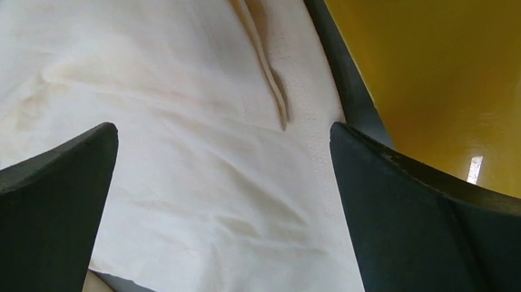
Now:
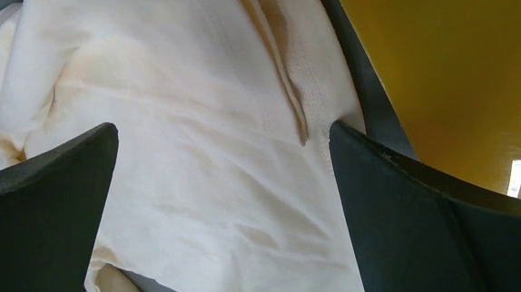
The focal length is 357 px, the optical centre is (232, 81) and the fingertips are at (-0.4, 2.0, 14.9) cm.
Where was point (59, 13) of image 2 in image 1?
[37, 8]
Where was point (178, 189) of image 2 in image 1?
[158, 184]
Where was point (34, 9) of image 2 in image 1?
[10, 4]
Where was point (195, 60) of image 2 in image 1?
[178, 52]
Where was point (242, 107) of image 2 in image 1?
[225, 96]
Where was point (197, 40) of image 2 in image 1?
[181, 31]
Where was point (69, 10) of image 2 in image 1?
[48, 5]
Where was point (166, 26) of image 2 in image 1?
[151, 18]
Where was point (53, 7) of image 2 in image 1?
[31, 2]
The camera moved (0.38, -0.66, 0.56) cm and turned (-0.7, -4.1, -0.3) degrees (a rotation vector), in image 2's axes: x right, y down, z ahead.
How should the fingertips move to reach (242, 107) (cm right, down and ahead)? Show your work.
In image 1: (225, 96)
Lens distortion: small
With the camera's turn undone = (225, 96) rotated by (0.7, 4.1, 0.3) degrees = (250, 92)
Disparity in y = 92 − 107 = -15 px
Pixels from centre = 92 − 81 = 11 px
Depth = (focal length × move down − pixels from centre × move ahead) ÷ disparity = (357 × (-0.66) − 11 × 0.56) ÷ (-15) = (-235.62 − 6.16) ÷ (-15) = -241.78 ÷ (-15) = 16.1 cm
Right of the camera = (x − centre x) × depth ÷ focal length = (242 − 232) × 16.1 ÷ 357 = 0.5 cm
Down from the camera = (y − centre y) × depth ÷ focal length = (107 − 81) × 16.1 ÷ 357 = 1.2 cm
From the fingertips = (right, down, depth) − fingertips = (0.5, 1.2, 16.1) − (-0.4, 2.0, 14.9) = (0.9, -0.8, 1.2) cm
Would closing now pinch that exact spot? maybe
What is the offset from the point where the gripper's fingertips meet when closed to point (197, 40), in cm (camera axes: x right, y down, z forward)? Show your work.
In image 1: (181, 31)
Lens distortion: small
With the camera's turn undone = (181, 31) rotated by (0.7, 4.1, 0.3) degrees = (207, 27)
Disparity in y = 27 − 40 = -13 px
Pixels from centre = 27 − 81 = -54 px
Depth = (focal length × move down − pixels from centre × move ahead) ÷ disparity = (357 × (-0.66) − (-54) × 0.56) ÷ (-13) = (-235.62 − (-30.24)) ÷ (-13) = -205.38 ÷ (-13) = 15.8 cm
Right of the camera = (x − centre x) × depth ÷ focal length = (197 − 232) × 15.8 ÷ 357 = -1.5 cm
Down from the camera = (y − centre y) × depth ÷ focal length = (40 − 81) × 15.8 ÷ 357 = -1.8 cm
From the fingertips = (right, down, depth) − fingertips = (-1.5, -1.8, 15.8) − (-0.4, 2.0, 14.9) = (-1.1, -3.8, 0.9) cm
Would closing now pinch that exact spot? no
